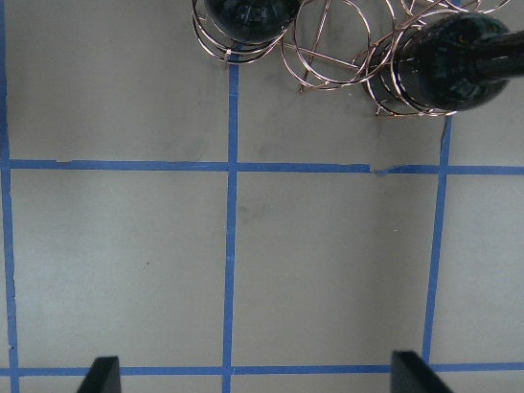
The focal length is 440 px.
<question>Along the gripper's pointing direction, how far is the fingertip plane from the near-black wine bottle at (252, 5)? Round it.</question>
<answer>15 cm</answer>
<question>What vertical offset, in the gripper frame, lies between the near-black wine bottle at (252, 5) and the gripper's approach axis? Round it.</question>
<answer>17 cm up</answer>
